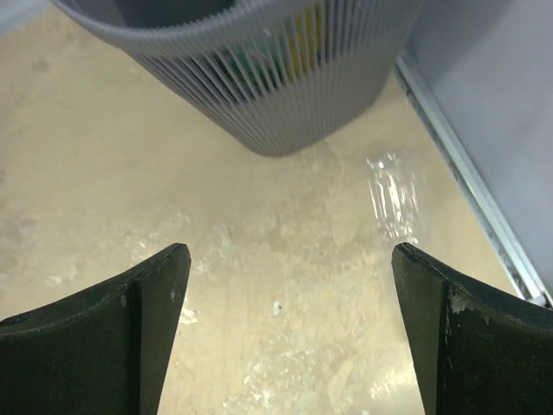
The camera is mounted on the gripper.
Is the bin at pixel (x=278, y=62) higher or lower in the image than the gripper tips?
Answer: Higher
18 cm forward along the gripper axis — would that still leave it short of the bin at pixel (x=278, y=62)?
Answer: No
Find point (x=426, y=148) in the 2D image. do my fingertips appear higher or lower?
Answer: Lower
